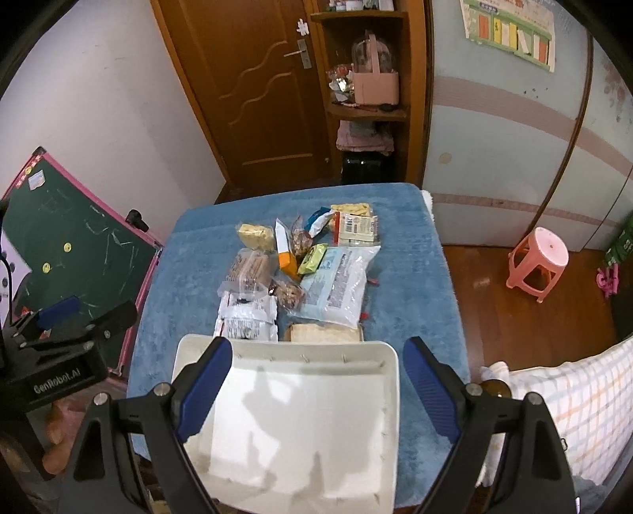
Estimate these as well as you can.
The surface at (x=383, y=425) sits 288 millimeters from the camera.
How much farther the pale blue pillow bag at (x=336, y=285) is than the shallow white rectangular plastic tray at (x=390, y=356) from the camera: 91 millimeters.
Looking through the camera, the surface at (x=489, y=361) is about 845 millimeters away.
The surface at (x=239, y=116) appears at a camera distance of 1268 millimeters.
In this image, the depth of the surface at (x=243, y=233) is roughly 459 millimeters.
